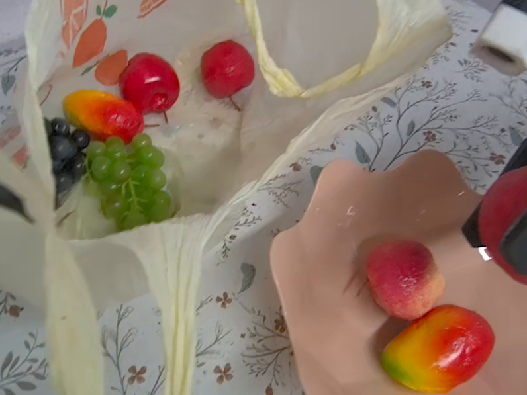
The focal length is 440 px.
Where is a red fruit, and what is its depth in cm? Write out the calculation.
Pixel: (149, 80)
Edge pixels: (137, 106), (165, 61)
Size in pixels = √((165 − 137)² + (106 − 61)²) = 53 px
True size ≈ 5.1 cm
Distance = focal length × true size ÷ size in pixels = 440 × 5.1 ÷ 53 = 42.3 cm
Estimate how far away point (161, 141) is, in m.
0.450
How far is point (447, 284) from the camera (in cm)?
38.2
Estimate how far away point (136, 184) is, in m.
0.382
